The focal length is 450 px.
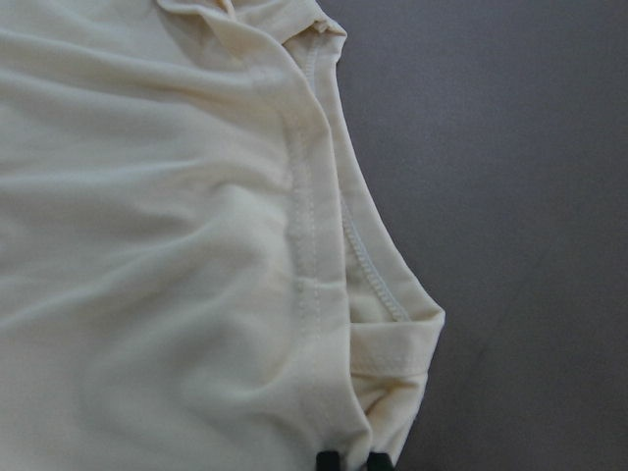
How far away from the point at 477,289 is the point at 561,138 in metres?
0.080

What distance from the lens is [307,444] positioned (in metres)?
0.156

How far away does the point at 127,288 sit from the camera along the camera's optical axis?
0.579 ft

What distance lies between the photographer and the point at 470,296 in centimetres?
17.7

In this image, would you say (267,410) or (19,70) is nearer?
(267,410)

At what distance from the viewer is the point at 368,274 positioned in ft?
0.598

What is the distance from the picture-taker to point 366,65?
0.741 feet

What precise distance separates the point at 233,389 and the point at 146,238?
2.74 inches

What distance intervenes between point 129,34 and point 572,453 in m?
0.261

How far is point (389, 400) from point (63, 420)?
0.119m

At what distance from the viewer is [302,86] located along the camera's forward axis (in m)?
0.206

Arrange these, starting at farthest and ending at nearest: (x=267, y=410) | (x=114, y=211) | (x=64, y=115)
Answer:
1. (x=64, y=115)
2. (x=114, y=211)
3. (x=267, y=410)

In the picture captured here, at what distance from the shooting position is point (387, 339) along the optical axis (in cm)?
16.7

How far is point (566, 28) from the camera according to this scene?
0.722 ft

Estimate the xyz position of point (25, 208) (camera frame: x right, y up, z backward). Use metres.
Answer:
(-0.124, 0.011, -0.193)

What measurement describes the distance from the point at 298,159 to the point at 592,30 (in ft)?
0.513

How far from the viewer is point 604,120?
0.654ft

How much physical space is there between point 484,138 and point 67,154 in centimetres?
18.6

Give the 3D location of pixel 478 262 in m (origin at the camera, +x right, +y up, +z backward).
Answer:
(0.065, -0.011, -0.182)

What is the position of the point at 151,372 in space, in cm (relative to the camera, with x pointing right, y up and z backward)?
(-6.1, -5.1, -16.8)

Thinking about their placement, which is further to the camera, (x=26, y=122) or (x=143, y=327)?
(x=26, y=122)

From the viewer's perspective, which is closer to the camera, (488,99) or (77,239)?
(77,239)

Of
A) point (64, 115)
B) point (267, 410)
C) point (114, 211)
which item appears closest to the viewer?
point (267, 410)
